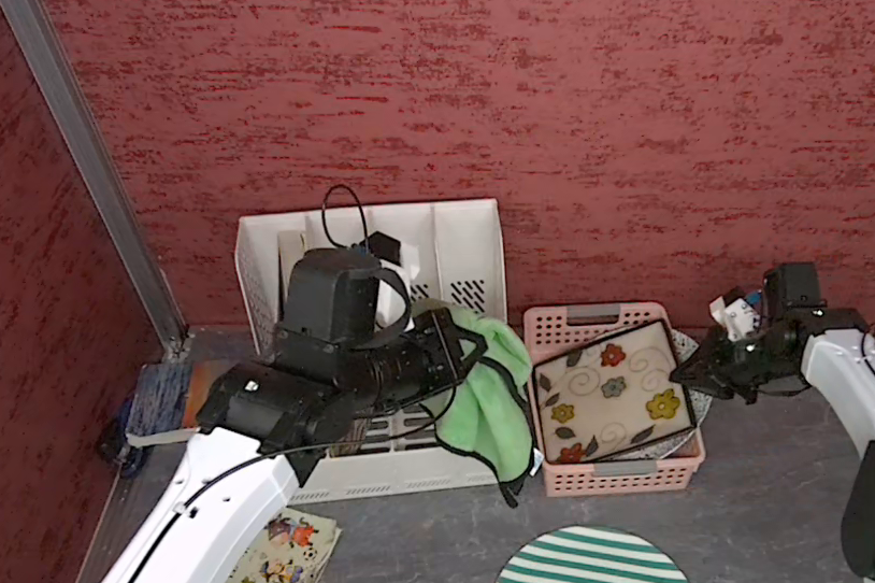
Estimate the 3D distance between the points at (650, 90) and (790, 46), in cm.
16.5
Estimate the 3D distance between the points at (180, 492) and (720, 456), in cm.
77.7
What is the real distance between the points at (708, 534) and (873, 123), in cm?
56.5
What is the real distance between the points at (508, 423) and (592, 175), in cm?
43.9
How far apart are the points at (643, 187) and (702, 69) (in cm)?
17.3
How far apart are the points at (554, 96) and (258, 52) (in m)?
0.356
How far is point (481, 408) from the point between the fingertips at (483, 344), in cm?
6.5
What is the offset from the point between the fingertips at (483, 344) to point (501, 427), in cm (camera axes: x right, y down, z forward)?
1.7, 8.0, 2.5
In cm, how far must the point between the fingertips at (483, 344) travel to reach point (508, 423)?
8.7
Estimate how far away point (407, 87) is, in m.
0.951
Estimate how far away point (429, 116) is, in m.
0.978
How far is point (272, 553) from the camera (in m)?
0.979
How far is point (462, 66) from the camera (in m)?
0.929
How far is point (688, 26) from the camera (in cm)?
89.1
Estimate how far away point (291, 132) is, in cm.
100.3
